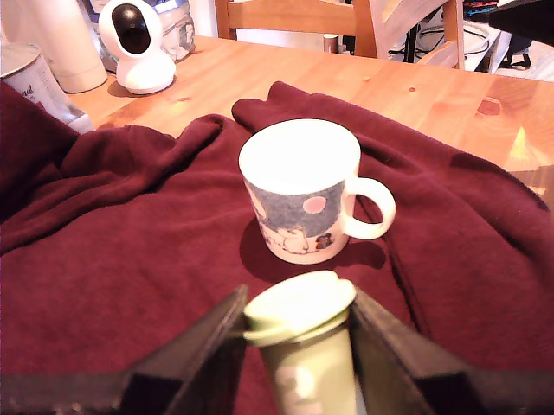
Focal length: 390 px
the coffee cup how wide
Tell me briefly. Something like 3.0 inches.
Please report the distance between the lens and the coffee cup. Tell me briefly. 9.6 inches, roughly.
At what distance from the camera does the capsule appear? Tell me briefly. 4.0 inches.
